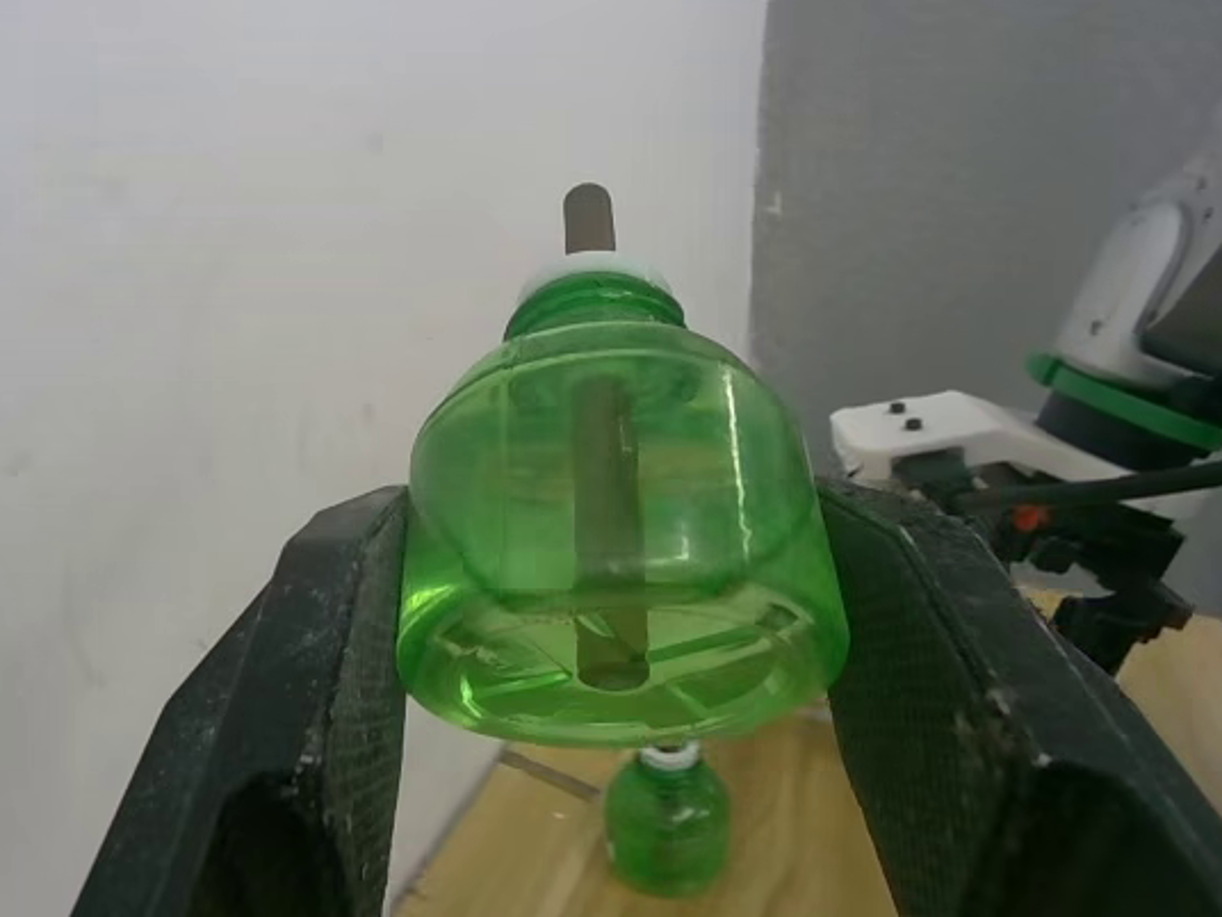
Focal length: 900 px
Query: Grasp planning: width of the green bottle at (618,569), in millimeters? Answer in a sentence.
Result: To grasp the green bottle at (618,569), the gripper must open about 40 millimeters.
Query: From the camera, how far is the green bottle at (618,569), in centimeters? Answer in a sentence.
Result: Relative to the camera, the green bottle at (618,569) sits at a depth of 7.5 centimeters.
